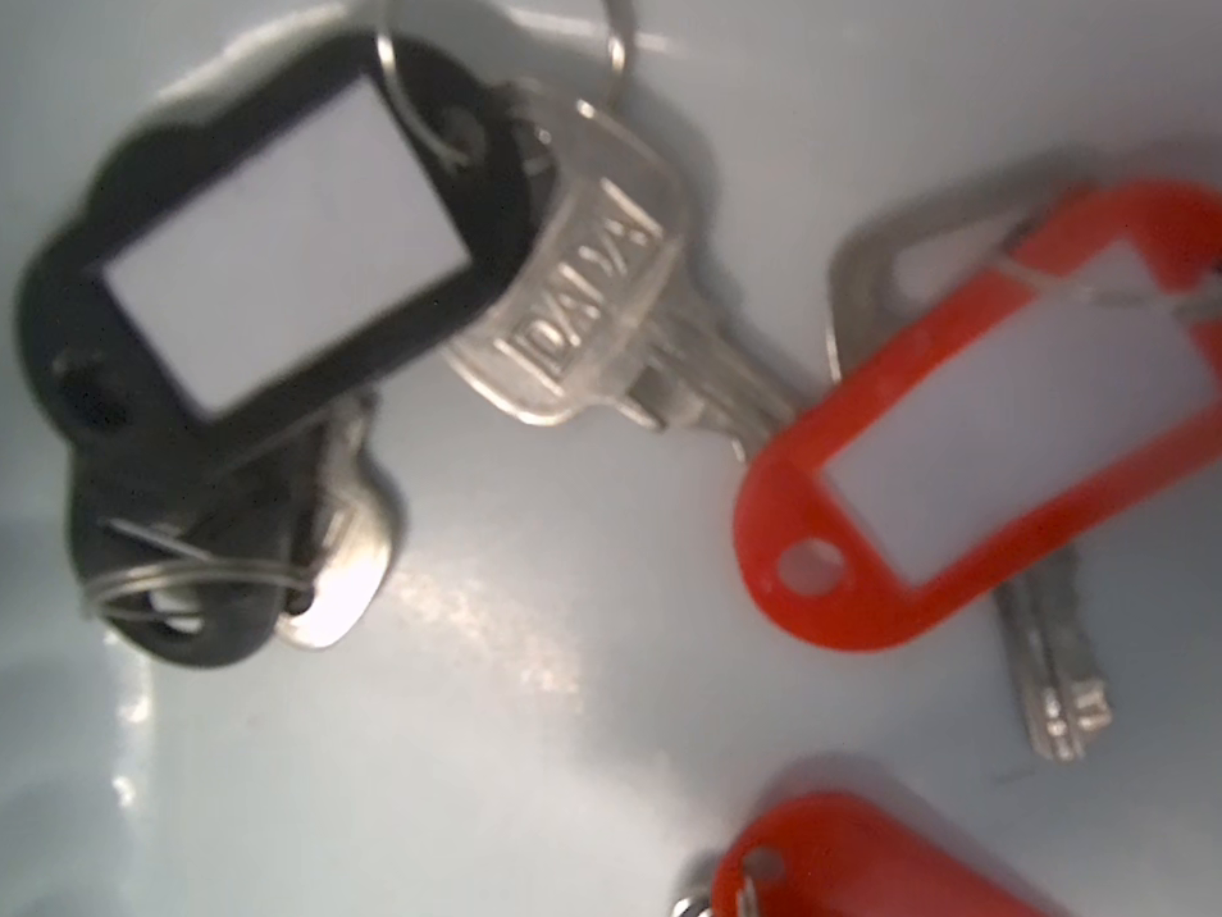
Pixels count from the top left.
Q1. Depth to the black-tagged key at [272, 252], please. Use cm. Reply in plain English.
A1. Somewhere near 6.6 cm.

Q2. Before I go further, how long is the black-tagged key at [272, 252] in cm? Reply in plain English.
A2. I'd say 4.3 cm.

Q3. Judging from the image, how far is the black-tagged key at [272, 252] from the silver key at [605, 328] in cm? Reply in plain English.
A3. It comes to 2.6 cm.

